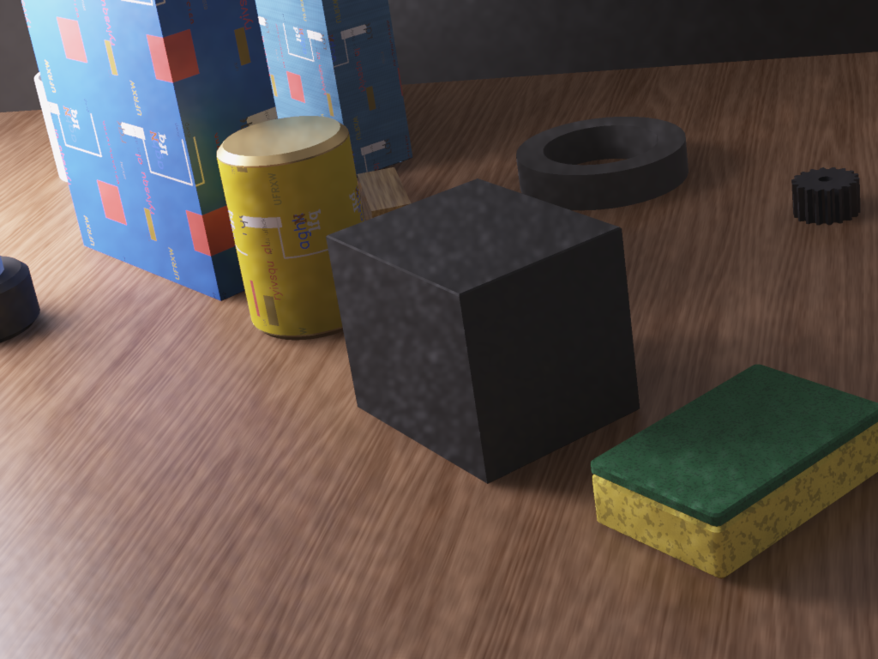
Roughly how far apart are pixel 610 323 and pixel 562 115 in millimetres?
482

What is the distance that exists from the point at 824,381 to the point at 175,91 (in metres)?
0.398

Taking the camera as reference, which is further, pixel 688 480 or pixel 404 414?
pixel 404 414

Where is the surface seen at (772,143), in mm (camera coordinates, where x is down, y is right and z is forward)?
(-126, 225, 1073)

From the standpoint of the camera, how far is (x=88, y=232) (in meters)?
1.069

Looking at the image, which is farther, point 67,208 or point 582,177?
point 67,208

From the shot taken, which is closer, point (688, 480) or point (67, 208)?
point (688, 480)

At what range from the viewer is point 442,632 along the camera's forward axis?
24.60 inches

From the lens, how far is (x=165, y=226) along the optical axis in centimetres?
97.8

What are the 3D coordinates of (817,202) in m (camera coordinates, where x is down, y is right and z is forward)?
(-0.075, 0.222, 0.930)

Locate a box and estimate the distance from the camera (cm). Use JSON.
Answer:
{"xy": [487, 324], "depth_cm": 69.5}

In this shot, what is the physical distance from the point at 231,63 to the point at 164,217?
11.1cm

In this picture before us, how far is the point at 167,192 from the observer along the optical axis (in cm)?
95.9

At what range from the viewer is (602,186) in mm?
1002

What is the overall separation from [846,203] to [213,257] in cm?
37.6

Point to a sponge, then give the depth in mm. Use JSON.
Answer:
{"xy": [737, 468], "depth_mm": 645}

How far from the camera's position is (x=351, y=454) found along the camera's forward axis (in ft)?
2.513

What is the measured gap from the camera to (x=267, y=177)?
848 millimetres

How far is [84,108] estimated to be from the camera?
1.001m
